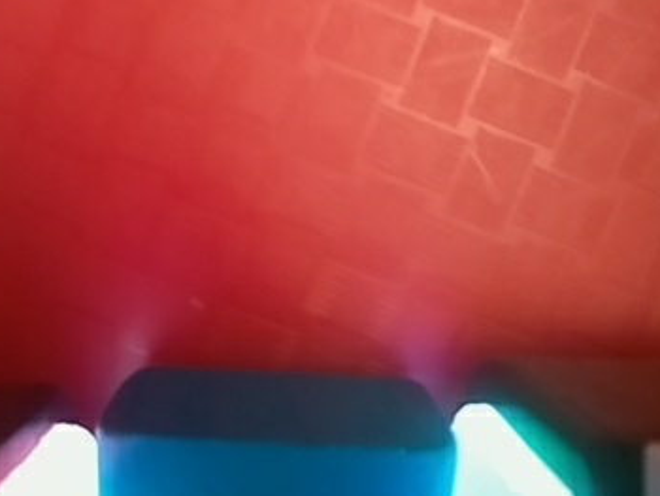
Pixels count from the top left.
How far off is the surface at (568, 100) from whoever took this picture? (in m) -> 0.067
camera to the surface at (643, 115) distance pls
(in m) -> 0.068
the depth at the surface at (123, 148)? (in m) -> 0.064
What distance is the surface at (545, 176) from the camera at? (in m) -> 0.068
What's the as-the-crow-flies distance from the surface at (545, 176) to the surface at (421, 91)? (in m) -> 0.016
Estimate depth: the surface at (253, 259). (in m) -> 0.067
Let me check the distance from the surface at (76, 225) to the surface at (123, 148). (in m) -> 0.010
Give the depth of the surface at (76, 225) relative to the camera. (in m) -> 0.065
